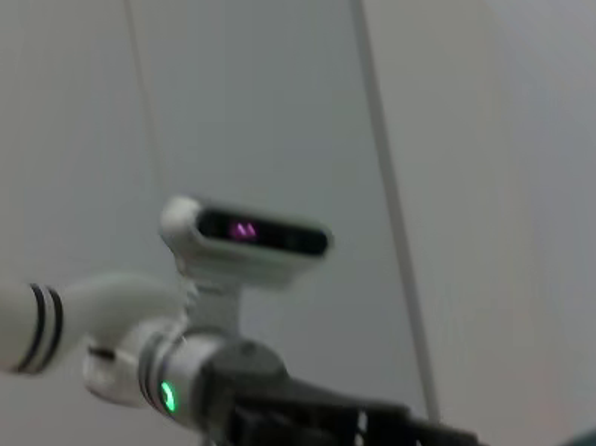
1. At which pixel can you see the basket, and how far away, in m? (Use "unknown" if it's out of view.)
unknown
